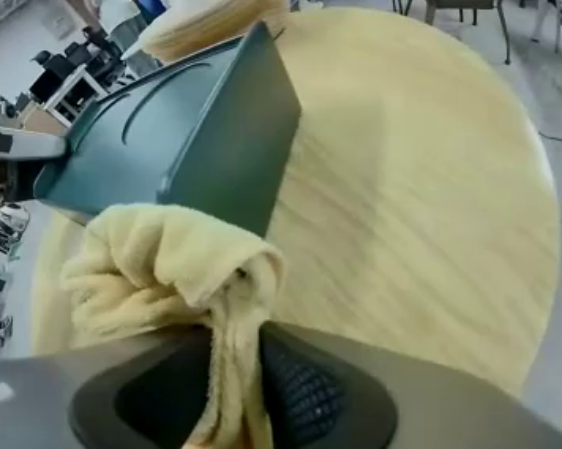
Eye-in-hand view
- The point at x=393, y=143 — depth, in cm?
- 15.4 cm
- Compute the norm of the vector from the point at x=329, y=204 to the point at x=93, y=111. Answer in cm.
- 27.6 cm
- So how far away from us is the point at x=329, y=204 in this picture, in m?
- 0.154 m
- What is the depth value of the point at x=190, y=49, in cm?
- 24.1 cm
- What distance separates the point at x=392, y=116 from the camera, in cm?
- 16.2 cm
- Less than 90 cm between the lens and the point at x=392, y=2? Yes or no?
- no
